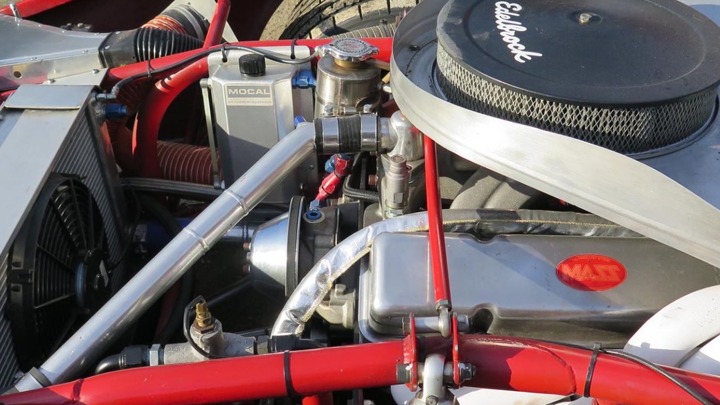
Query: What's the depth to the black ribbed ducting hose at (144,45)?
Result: approx. 1.98 m
